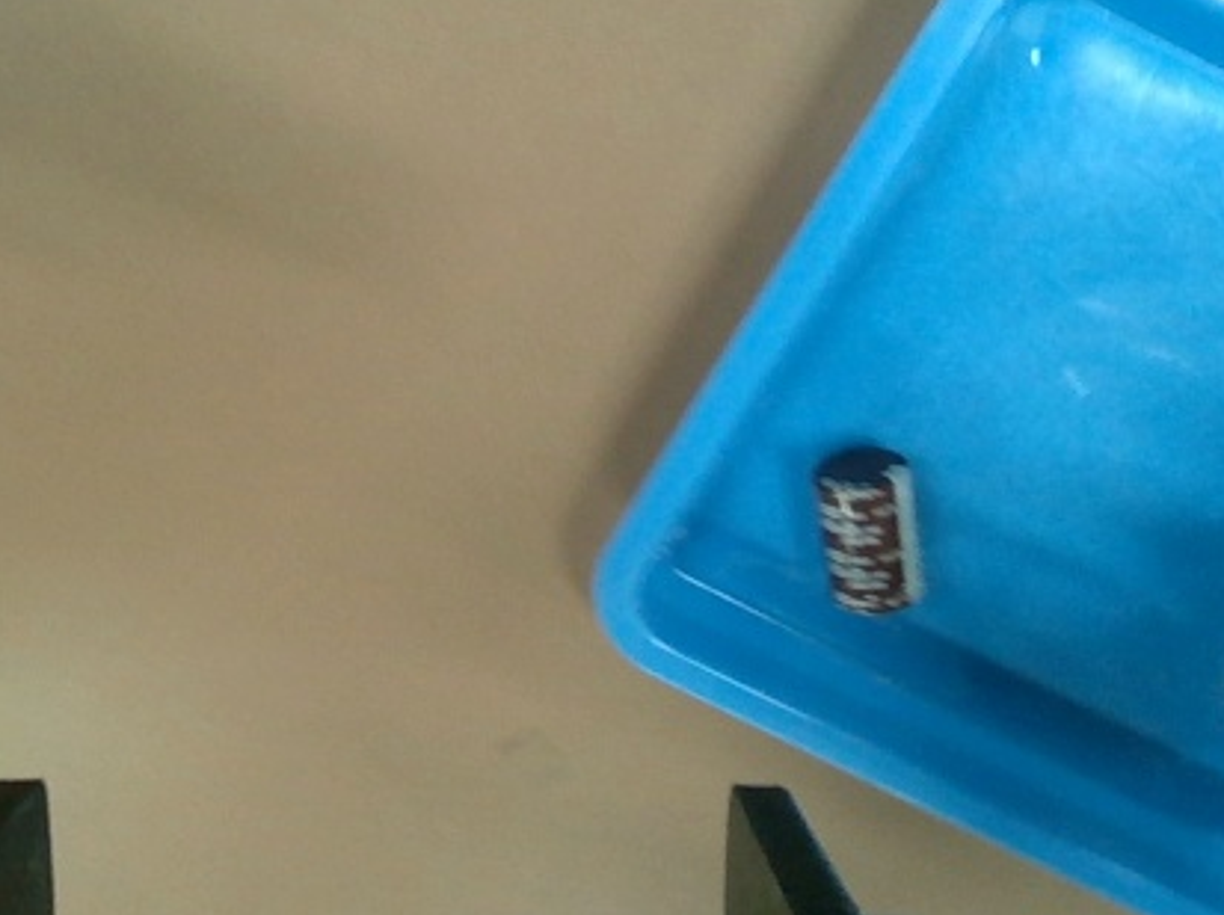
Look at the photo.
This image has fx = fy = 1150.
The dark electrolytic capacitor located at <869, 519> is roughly 2.7 cm across.
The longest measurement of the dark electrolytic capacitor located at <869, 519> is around 5.4 cm.
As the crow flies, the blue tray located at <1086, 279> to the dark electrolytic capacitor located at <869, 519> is 9.5 cm.
